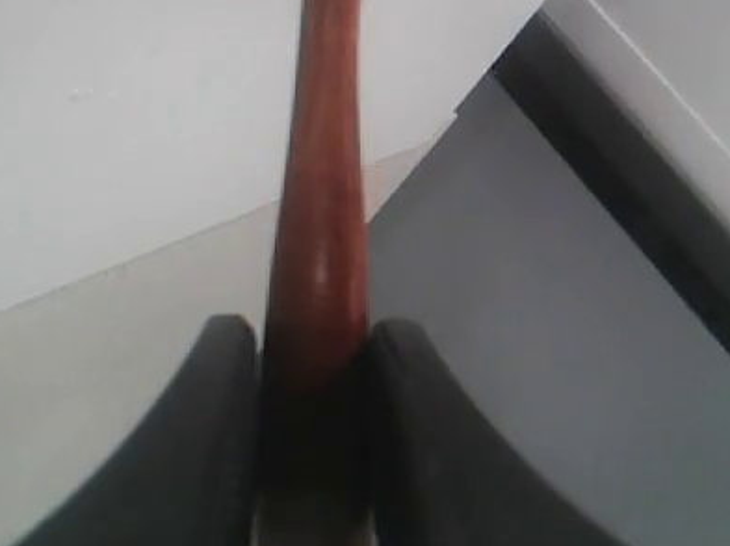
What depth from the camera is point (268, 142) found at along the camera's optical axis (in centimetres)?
50.5

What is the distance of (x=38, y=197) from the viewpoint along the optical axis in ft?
1.310

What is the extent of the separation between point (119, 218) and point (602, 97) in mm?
785

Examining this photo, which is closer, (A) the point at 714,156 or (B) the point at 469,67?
(B) the point at 469,67

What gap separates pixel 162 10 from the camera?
0.343 m

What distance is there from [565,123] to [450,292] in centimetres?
24.6

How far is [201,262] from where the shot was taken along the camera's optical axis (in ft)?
1.955

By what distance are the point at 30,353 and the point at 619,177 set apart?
0.755 meters

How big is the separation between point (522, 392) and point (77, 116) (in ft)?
2.664

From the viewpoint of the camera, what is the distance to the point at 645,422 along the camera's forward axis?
1044mm

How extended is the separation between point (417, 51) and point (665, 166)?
63.3 centimetres

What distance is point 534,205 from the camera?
110.7cm

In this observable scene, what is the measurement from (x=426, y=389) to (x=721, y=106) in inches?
39.97

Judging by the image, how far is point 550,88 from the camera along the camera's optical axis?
3.645 feet

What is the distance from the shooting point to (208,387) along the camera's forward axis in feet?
0.333

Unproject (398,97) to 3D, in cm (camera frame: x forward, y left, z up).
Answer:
(57.7, -2.1, 11.2)

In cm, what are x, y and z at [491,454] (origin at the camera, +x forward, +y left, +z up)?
(8.9, -1.2, -1.7)

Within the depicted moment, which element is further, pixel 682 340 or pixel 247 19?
pixel 682 340

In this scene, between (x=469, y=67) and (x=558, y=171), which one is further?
(x=558, y=171)

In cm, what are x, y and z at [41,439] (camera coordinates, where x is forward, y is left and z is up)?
(67.7, 23.7, -12.1)

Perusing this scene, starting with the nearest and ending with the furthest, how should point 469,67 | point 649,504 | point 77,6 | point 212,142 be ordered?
point 77,6
point 212,142
point 469,67
point 649,504

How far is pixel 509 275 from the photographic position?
110.9 cm

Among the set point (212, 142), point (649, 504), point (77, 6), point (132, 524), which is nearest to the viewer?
point (132, 524)
